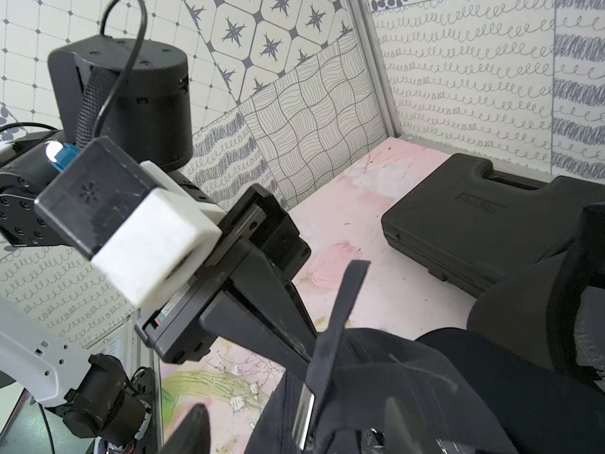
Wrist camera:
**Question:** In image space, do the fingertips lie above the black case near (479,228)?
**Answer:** No.

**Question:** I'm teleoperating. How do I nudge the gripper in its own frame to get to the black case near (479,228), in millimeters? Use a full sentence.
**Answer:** The fingertips will meet the black case near (479,228) after a gripper-frame move of 244 millimetres to the right, 95 millimetres down and 325 millimetres forward.

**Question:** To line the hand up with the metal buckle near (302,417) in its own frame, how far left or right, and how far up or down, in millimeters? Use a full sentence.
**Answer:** To center the metal buckle near (302,417) on the tool axis, the gripper moves 3 millimetres to the right and 40 millimetres down.

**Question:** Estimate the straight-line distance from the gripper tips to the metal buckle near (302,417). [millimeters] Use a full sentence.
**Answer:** From the end effector fingertips to the metal buckle near (302,417) it is 49 millimetres.

